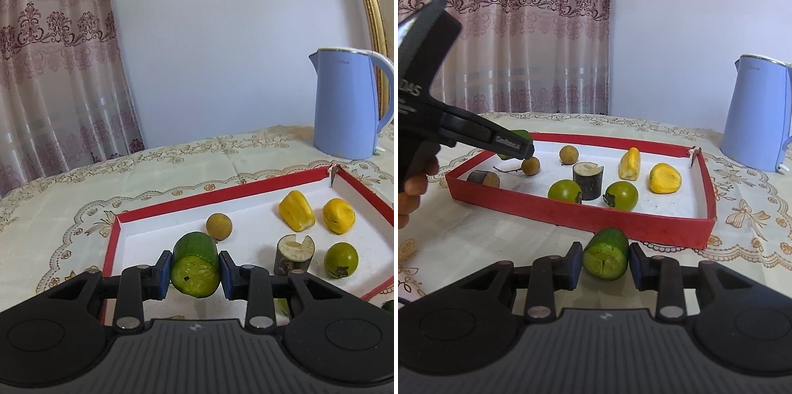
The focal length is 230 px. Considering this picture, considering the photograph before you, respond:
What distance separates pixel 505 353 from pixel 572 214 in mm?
165

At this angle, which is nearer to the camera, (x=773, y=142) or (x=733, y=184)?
(x=733, y=184)

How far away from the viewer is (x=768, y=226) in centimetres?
21.0

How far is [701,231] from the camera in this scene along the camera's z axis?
17.5cm

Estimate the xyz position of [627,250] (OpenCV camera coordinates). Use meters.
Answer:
(0.020, 0.033, 0.135)

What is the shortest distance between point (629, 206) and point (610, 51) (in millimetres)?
1311

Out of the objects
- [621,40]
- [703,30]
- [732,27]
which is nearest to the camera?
[732,27]

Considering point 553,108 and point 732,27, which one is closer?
point 732,27

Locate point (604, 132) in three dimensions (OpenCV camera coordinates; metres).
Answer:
(0.022, -0.145, 0.496)

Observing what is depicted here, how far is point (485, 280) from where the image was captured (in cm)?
7.6

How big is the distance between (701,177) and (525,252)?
0.734 ft

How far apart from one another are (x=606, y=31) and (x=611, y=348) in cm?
149.2

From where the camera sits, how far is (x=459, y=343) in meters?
0.040

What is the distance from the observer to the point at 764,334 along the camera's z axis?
0.123 feet

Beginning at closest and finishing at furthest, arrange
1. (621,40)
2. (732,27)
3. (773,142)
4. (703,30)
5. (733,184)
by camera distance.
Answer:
1. (733,184)
2. (773,142)
3. (732,27)
4. (703,30)
5. (621,40)

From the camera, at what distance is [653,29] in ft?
3.093

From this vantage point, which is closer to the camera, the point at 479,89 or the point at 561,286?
the point at 561,286

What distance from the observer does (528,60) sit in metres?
0.917

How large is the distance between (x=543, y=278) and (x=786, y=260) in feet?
0.765

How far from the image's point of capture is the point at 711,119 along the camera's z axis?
0.976 m

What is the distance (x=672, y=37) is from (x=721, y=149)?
869 millimetres

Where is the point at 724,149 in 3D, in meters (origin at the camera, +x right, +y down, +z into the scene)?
(0.273, -0.100, 0.414)

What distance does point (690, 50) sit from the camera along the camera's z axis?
87.3cm
